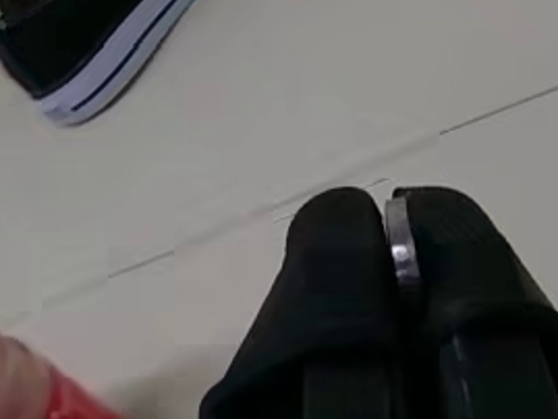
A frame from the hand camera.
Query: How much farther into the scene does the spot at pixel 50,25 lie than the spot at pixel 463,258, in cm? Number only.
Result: 37.6
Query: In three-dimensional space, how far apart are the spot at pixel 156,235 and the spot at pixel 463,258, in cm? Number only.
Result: 29.2
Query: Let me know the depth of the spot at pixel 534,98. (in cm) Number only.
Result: 29.0
